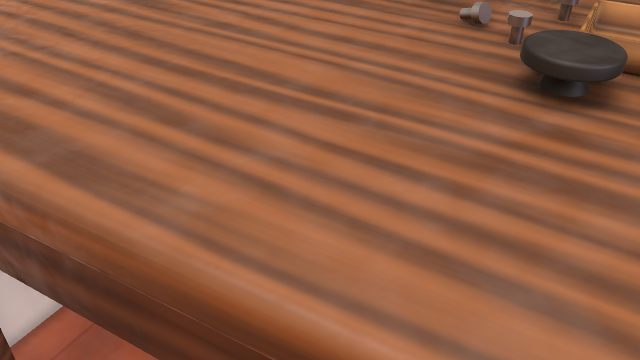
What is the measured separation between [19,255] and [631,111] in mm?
543

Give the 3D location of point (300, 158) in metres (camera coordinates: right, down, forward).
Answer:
(-0.015, -0.016, 0.423)

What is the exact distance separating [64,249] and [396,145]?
0.845 ft

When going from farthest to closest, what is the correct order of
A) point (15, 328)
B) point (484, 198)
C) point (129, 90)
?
point (15, 328) → point (129, 90) → point (484, 198)

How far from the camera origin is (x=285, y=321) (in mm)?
298

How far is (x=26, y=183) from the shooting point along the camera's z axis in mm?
394

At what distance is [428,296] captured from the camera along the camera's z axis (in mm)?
306

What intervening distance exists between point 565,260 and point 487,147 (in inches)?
5.15

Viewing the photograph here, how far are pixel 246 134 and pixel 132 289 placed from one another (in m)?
0.15

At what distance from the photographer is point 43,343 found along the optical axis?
1.26m

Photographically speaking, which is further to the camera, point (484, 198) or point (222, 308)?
point (484, 198)

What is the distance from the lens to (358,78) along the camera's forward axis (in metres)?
0.54

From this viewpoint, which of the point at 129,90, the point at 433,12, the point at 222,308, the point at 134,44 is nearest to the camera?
the point at 222,308

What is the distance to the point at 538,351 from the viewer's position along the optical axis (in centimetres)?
27.6

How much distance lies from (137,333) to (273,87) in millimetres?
249

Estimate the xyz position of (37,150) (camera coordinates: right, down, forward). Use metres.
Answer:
(-0.220, -0.023, 0.430)

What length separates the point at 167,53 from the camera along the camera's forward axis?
595 mm

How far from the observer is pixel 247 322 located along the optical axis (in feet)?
1.03

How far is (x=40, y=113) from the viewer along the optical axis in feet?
1.58

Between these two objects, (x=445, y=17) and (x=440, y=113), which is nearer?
(x=440, y=113)

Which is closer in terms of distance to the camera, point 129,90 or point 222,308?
point 222,308

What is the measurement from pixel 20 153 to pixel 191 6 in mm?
372

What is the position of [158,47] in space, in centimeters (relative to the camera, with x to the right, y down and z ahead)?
(-17.8, -14.6, 60.9)
